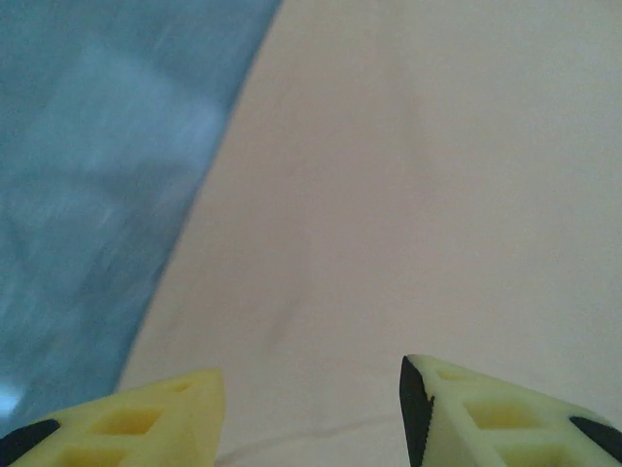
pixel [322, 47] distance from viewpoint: 6.9 in
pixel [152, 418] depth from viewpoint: 2.6 in
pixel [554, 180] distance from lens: 9.3 in
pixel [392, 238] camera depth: 7.8 in
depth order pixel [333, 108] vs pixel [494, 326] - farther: Pixel [494, 326]
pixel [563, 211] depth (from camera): 9.5 in
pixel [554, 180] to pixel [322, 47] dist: 6.6 in
